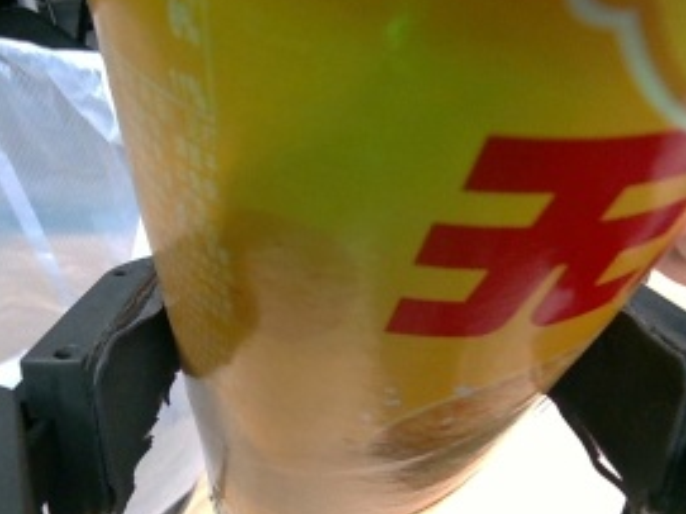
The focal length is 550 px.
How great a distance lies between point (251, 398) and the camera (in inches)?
2.78

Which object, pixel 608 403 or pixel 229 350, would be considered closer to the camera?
pixel 229 350

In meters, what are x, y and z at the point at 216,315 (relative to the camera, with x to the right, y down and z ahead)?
(-0.015, 0.007, 0.062)

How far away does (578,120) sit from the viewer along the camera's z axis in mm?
39

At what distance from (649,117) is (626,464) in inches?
2.47

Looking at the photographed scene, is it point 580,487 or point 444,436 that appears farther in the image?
point 580,487

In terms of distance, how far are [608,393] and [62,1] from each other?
66.26 inches

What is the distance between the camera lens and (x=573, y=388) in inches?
3.74

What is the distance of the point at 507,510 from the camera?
1.356ft

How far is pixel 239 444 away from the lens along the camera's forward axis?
8.3 centimetres

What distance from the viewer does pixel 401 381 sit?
6.2 centimetres

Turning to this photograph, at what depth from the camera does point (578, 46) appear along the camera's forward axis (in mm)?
35

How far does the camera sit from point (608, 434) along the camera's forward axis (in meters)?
0.086

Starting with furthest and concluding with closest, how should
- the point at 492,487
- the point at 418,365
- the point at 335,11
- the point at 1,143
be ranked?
the point at 492,487, the point at 1,143, the point at 418,365, the point at 335,11

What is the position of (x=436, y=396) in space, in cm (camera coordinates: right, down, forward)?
(1.1, 1.6, 6.4)

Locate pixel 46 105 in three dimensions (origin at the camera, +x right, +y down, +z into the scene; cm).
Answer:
(-16.3, -8.4, 29.2)

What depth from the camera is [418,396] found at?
0.064 meters

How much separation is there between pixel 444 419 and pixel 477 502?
393 mm

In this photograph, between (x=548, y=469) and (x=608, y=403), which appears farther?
(x=548, y=469)

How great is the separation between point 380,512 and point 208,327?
0.162 feet

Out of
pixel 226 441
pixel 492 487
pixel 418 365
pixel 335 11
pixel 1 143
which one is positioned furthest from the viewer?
pixel 492 487

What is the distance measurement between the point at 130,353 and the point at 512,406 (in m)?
0.052

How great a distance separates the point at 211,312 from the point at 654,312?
0.064 m
